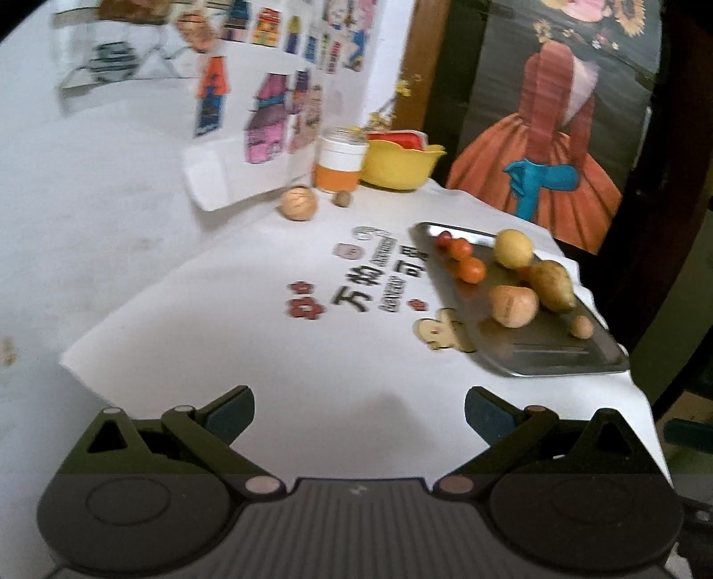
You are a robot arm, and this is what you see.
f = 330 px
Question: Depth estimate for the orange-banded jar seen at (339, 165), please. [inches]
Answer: That's 20.1 inches.

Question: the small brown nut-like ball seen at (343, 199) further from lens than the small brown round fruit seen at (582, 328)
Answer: yep

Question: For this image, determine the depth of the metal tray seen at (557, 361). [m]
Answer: Around 0.267 meters.

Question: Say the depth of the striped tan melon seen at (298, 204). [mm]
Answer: Close to 395 millimeters.

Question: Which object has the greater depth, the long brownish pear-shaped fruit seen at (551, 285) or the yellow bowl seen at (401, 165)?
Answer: The more distant is the yellow bowl.

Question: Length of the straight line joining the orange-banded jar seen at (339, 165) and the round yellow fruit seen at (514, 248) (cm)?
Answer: About 30.7 centimeters, straight-line.

